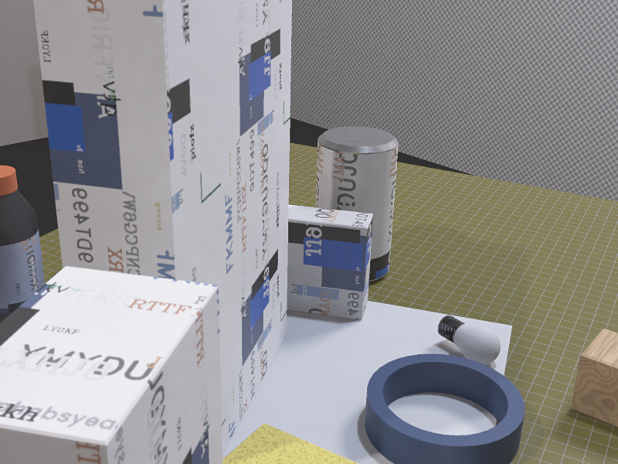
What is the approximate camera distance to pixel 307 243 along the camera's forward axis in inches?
23.46

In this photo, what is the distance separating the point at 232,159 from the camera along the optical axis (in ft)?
1.360

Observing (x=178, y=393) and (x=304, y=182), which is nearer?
(x=178, y=393)

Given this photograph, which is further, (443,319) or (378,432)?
(443,319)

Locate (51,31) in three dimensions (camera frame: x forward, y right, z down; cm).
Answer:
(32.4, -10.6, -8.3)

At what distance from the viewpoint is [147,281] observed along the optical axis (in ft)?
0.983

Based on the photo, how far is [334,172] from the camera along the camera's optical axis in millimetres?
629

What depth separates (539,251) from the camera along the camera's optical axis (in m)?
0.740

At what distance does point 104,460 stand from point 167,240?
0.147m

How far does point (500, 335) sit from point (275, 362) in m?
0.174

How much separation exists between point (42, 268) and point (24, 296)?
0.026 metres

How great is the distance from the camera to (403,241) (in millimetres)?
753

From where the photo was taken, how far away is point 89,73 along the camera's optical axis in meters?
0.327

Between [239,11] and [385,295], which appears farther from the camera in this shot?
[385,295]

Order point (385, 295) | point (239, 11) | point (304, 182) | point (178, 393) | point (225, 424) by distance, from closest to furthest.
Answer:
point (178, 393) → point (239, 11) → point (225, 424) → point (385, 295) → point (304, 182)

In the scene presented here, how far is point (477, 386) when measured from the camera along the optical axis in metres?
0.511

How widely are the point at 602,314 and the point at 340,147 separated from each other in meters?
0.250

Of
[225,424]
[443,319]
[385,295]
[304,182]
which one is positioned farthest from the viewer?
[304,182]

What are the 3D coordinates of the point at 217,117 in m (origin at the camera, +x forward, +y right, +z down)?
(0.385, -0.045, -0.056)

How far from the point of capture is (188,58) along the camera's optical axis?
1.118 ft

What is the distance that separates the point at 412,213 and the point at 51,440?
0.633 metres

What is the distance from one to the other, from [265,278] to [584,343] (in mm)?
253

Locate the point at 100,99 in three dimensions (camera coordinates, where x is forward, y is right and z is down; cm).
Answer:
(33.1, -8.7, -5.6)
